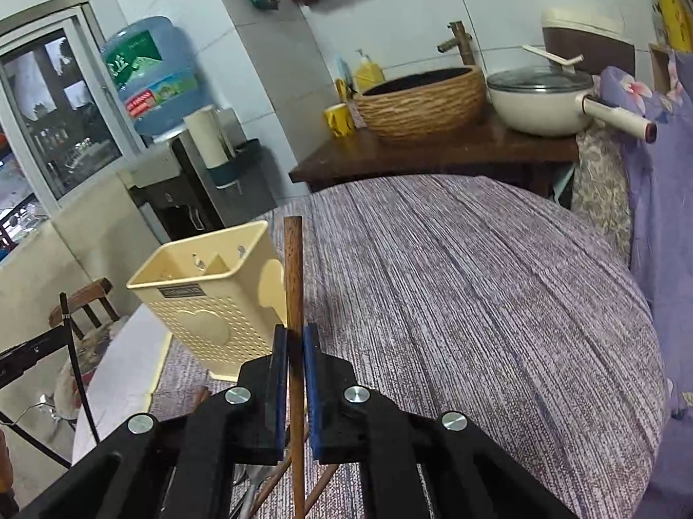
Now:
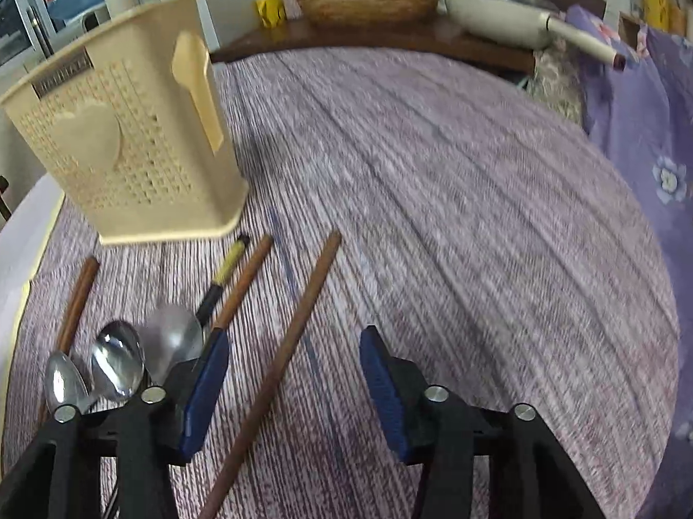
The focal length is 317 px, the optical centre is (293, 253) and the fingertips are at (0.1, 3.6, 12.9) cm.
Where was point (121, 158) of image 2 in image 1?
[228, 341]
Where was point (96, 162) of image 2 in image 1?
[210, 339]
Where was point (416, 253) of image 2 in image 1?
[426, 406]
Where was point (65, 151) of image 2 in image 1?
[186, 327]
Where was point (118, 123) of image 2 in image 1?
[226, 325]
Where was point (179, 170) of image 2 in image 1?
[269, 351]
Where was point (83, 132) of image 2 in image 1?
[200, 323]
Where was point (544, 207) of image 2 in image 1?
[544, 352]
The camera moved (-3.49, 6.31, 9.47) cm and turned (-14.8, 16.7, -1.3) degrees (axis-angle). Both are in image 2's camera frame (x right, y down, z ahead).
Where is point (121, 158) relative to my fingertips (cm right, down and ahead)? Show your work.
In image 1: (228, 341)
Lens distortion: too large to triangulate
Depth by eye ≈ 16.2 cm
Right of the camera ≈ -10.2 cm
Down from the camera ≈ -5.6 cm
Offset = (right, down, depth) − fingertips = (-10.2, -5.6, 16.2) − (0.1, 3.6, 12.9) = (-10.3, -9.2, 3.3) cm
Is that point where the fingertips would close? no
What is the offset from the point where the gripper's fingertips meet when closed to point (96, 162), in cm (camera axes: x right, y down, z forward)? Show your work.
In image 1: (210, 339)
Lens distortion: too large to triangulate
Depth by eye ≈ 16.3 cm
Right of the camera ≈ -12.2 cm
Down from the camera ≈ -5.6 cm
Offset = (right, down, depth) − fingertips = (-12.2, -5.6, 16.3) − (0.1, 3.6, 12.9) = (-12.3, -9.2, 3.4) cm
Is that point where the fingertips would close? no
